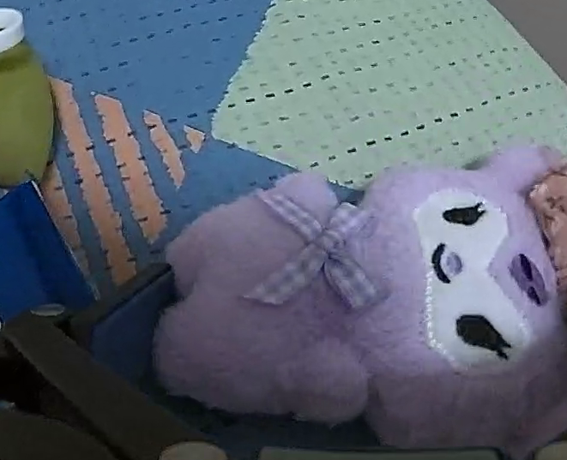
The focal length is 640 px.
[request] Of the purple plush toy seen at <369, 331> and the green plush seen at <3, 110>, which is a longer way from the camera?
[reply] green plush
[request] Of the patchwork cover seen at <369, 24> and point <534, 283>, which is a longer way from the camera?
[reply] patchwork cover seen at <369, 24>
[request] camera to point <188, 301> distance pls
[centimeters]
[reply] 13
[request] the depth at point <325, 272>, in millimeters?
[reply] 121
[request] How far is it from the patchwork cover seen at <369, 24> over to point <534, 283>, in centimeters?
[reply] 14
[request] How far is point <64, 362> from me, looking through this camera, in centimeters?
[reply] 9
